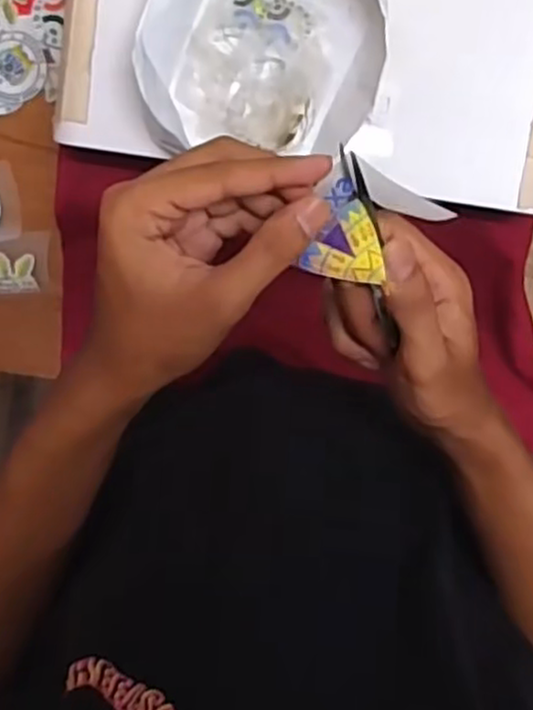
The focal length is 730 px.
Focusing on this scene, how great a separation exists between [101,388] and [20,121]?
492 mm

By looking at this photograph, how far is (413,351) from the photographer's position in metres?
0.343

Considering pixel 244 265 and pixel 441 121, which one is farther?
pixel 441 121

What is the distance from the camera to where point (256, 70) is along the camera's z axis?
0.547 metres

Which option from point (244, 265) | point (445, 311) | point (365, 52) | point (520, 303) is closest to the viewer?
point (244, 265)

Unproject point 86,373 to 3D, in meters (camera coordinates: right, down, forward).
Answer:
(-0.084, 0.008, 0.342)

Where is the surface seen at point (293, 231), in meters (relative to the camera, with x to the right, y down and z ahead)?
(0.012, -0.055, 0.320)

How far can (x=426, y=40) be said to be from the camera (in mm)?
548

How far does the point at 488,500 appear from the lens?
414 millimetres

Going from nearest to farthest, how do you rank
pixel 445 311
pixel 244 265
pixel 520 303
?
1. pixel 244 265
2. pixel 445 311
3. pixel 520 303

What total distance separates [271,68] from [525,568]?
0.394 metres

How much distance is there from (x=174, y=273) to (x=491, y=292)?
0.452 meters

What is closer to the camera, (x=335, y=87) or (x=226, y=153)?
(x=226, y=153)

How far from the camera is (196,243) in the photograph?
1.175 ft

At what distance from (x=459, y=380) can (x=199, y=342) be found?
13.1 centimetres

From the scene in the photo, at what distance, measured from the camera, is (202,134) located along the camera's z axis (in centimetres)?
56.1

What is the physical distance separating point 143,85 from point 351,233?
0.279 metres

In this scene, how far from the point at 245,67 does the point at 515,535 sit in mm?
384

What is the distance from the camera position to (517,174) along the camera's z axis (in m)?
0.564

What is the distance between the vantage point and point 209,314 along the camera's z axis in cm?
32.2

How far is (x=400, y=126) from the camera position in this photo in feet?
1.836

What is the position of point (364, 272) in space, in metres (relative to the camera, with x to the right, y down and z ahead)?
(0.045, -0.038, 0.332)

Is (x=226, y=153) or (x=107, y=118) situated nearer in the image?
(x=226, y=153)
